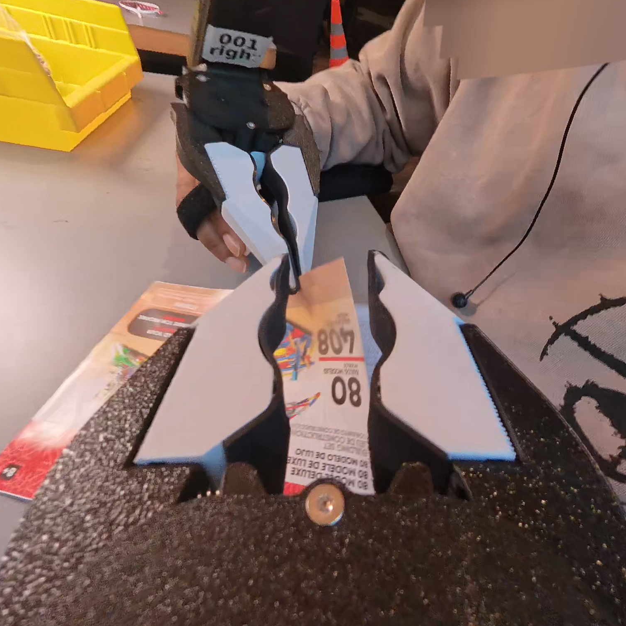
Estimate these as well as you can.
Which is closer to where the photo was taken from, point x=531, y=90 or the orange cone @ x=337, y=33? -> It's point x=531, y=90.
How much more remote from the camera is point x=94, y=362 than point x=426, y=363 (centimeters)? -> 14.0 centimeters farther.
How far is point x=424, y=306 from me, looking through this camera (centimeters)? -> 10.1 centimeters, roughly.
